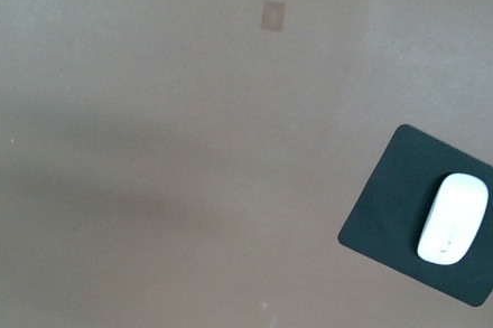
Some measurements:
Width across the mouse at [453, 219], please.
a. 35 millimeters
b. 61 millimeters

b

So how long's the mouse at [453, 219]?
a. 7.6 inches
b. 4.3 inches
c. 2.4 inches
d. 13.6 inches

b

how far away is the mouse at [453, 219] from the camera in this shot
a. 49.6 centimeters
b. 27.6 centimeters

a

